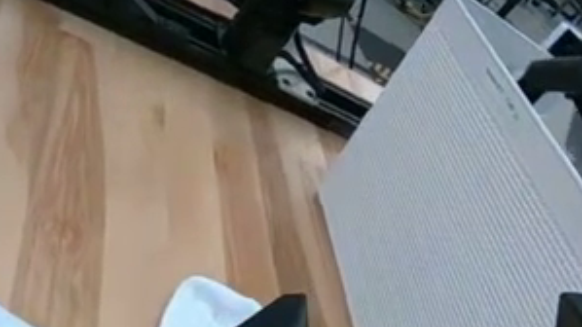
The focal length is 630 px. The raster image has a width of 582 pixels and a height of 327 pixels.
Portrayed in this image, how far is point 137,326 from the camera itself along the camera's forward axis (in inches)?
14.78

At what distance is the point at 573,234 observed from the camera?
32.2 centimetres

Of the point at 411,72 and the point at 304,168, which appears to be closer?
the point at 411,72

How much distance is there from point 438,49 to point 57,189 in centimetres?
28.8

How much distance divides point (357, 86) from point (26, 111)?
1.499 ft

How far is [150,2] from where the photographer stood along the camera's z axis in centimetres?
62.2

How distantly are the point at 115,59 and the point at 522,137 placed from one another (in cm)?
35.1

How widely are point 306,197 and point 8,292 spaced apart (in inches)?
11.41

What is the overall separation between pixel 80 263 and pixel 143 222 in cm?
6.2

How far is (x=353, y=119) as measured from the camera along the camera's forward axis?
71.9 cm

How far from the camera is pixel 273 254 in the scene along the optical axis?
49.7 cm

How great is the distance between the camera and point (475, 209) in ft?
1.299

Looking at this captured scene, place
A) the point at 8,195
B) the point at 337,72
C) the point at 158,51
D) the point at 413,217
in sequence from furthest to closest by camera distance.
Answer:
1. the point at 337,72
2. the point at 158,51
3. the point at 413,217
4. the point at 8,195

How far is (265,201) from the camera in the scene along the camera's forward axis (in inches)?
21.35

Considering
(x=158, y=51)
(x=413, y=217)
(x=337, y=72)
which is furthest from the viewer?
(x=337, y=72)

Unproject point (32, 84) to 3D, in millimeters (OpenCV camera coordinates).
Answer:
(-182, -55, 481)

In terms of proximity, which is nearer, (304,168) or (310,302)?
(310,302)

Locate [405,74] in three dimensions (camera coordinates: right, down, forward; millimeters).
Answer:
(96, -72, 517)

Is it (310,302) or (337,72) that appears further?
(337,72)

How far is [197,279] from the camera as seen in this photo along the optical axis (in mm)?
404

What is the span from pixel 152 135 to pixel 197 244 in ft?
0.357

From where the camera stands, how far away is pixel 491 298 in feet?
1.190

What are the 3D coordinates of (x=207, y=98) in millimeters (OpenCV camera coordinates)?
(-75, -60, 609)
